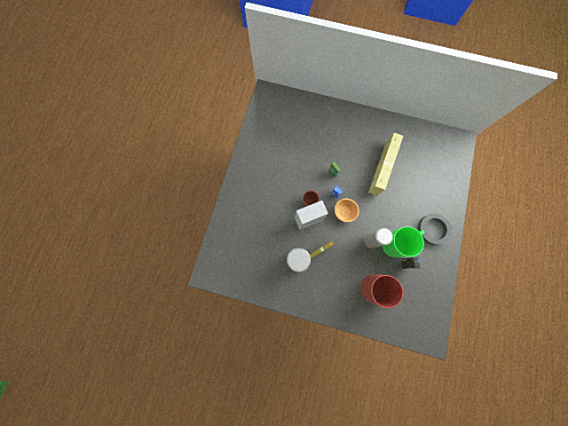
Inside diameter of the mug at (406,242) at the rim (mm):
91
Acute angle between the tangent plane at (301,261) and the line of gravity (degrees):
90
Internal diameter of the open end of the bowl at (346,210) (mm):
77
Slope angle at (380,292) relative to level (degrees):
0
